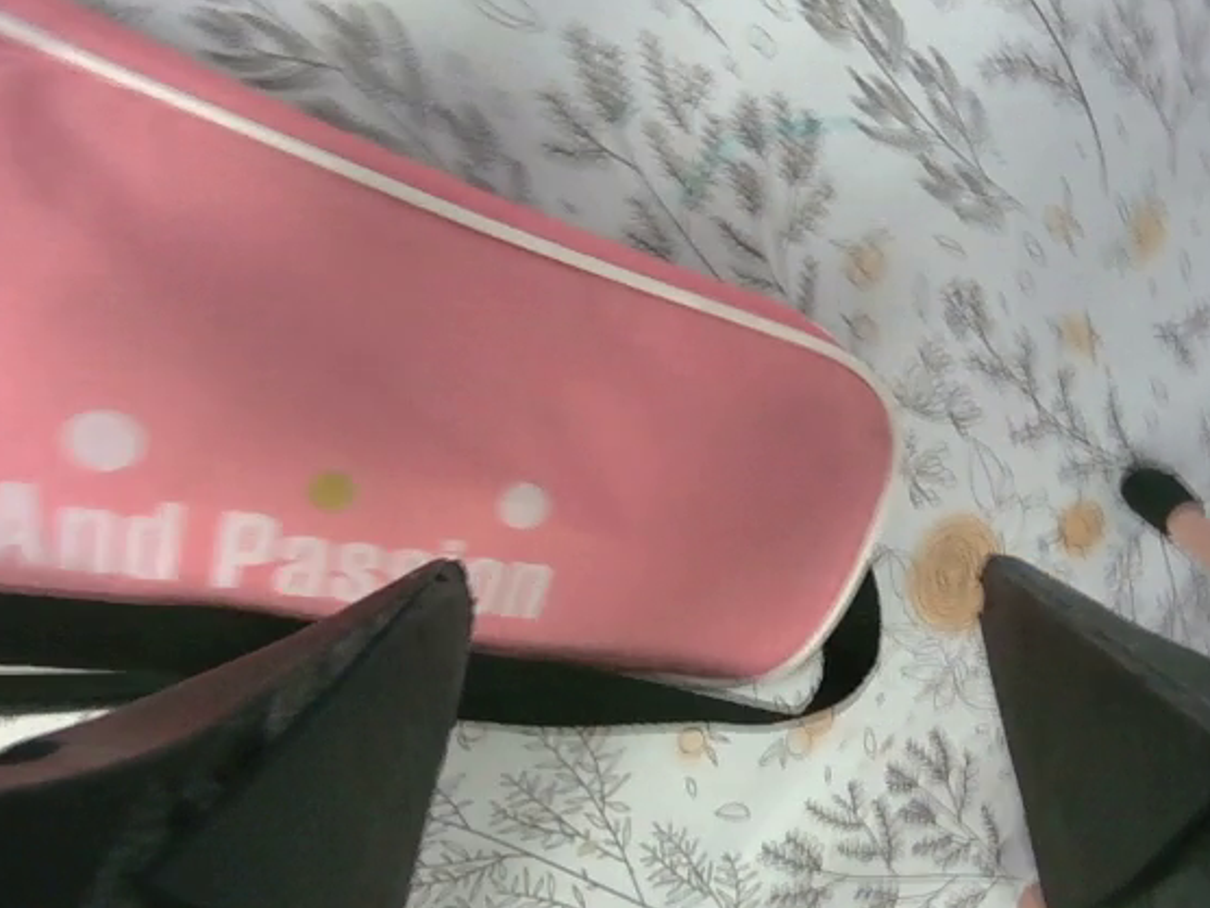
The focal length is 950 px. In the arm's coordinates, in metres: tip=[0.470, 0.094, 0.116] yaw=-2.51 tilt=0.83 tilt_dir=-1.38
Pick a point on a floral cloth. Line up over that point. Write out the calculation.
Floral cloth: pixel (965, 131)
Spot straight below the gripper: (598, 502)
Gap right in the image ~ 0.133 m
Gap up in the image ~ 0.097 m
Image right, in the arm's axes = (cos(yaw), sin(yaw)) = (cos(-2.51), sin(-2.51)) = (-0.807, -0.590)
Image up, in the arm's axes = (-sin(yaw), cos(yaw)) = (0.590, -0.807)
Move = gap right * image right + gap up * image up = 0.133 * (-0.807, -0.590) + 0.097 * (0.590, -0.807) = (-0.050, -0.157) m
New position = tip + move = (0.470, 0.094) + (-0.050, -0.157) = (0.420, -0.063) m
Distance to move = sqrt((-0.050)**2 + (-0.157)**2) = 0.165 m
Already lined up (within 0.02 m)? 0.165 >= 0.02, so no
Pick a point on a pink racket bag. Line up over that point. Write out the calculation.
Pink racket bag: pixel (214, 366)
Spot straight below the gripper: (598, 502)
Gap right in the image ~ -0.073 m
Gap up in the image ~ 0.032 m
Image right, in the arm's axes = (cos(yaw), sin(yaw)) = (cos(-2.51), sin(-2.51)) = (-0.807, -0.590)
Image up, in the arm's axes = (-sin(yaw), cos(yaw)) = (0.590, -0.807)
Move = gap right * image right + gap up * image up = -0.073 * (-0.807, -0.590) + 0.032 * (0.590, -0.807) = (0.078, 0.017) m
New position = tip + move = (0.470, 0.094) + (0.078, 0.017) = (0.548, 0.111) m
Distance to move = sqrt(0.078**2 + 0.017**2) = 0.080 m
Already lined up (within 0.02 m)? 0.080 >= 0.02, so no
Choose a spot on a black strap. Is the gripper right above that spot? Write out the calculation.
Black strap: pixel (138, 645)
Spot straight below the gripper: (598, 502)
Gap right in the image ~ -0.094 m
Gap up in the image ~ -0.025 m
Image right, in the arm's axes = (cos(yaw), sin(yaw)) = (cos(-2.51), sin(-2.51)) = (-0.807, -0.590)
Image up, in the arm's axes = (-sin(yaw), cos(yaw)) = (0.590, -0.807)
Move = gap right * image right + gap up * image up = -0.094 * (-0.807, -0.590) + (-0.025) * (0.590, -0.807) = (0.061, 0.076) m
New position = tip + move = (0.470, 0.094) + (0.061, 0.076) = (0.531, 0.170) m
Distance to move = sqrt(0.061**2 + 0.076**2) = 0.097 m
Lined up (within 0.02 m)? 0.097 >= 0.02, so no
